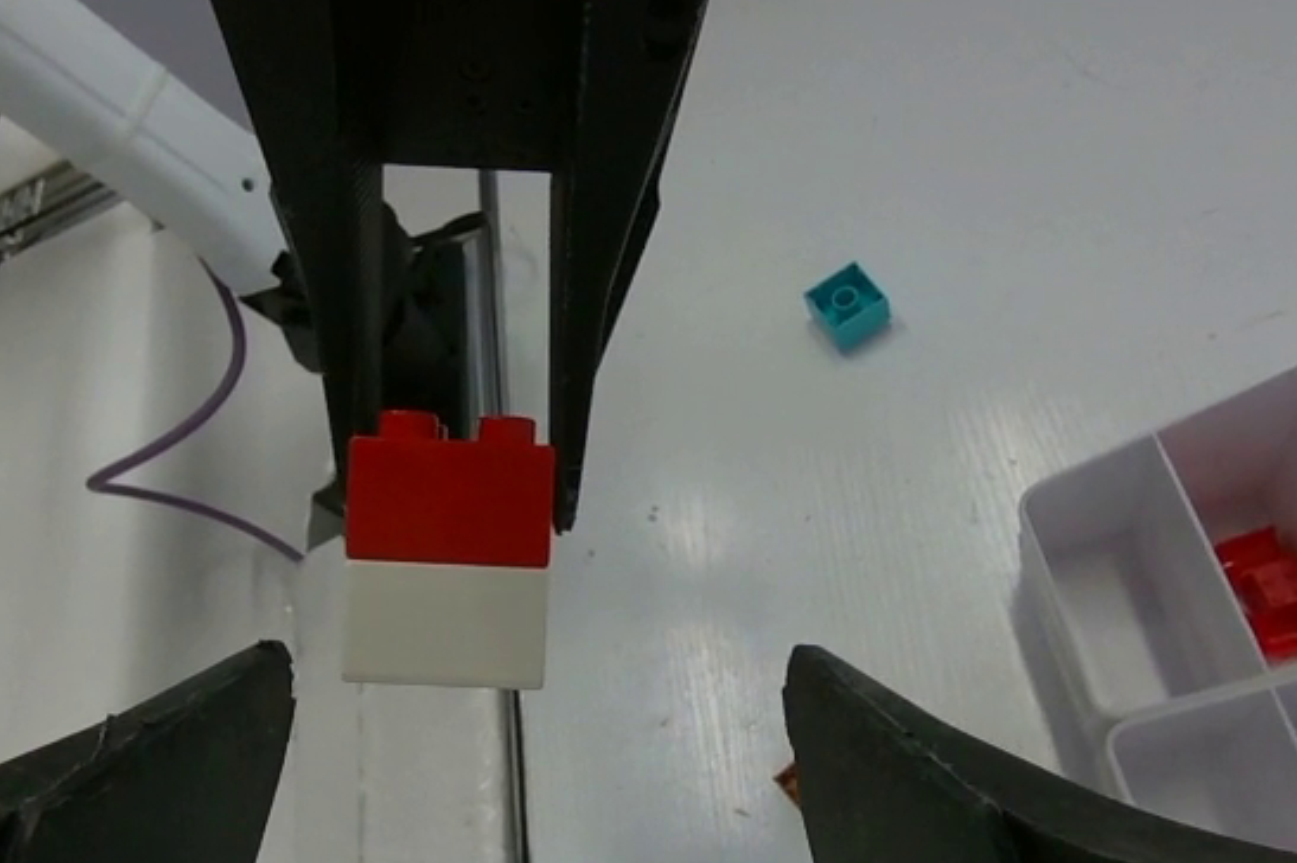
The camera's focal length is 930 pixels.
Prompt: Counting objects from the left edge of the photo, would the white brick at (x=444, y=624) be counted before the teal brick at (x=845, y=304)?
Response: Yes.

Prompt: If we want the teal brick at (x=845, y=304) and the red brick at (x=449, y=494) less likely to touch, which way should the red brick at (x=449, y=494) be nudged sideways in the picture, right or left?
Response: Left.

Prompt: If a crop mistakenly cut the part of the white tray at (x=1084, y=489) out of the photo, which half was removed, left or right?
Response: Right.

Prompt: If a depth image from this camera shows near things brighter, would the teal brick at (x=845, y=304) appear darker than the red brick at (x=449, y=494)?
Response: Yes.

